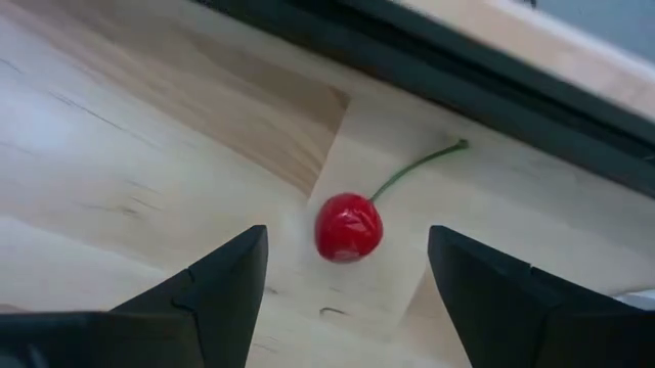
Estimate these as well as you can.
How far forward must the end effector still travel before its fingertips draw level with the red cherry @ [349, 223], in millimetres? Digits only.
7
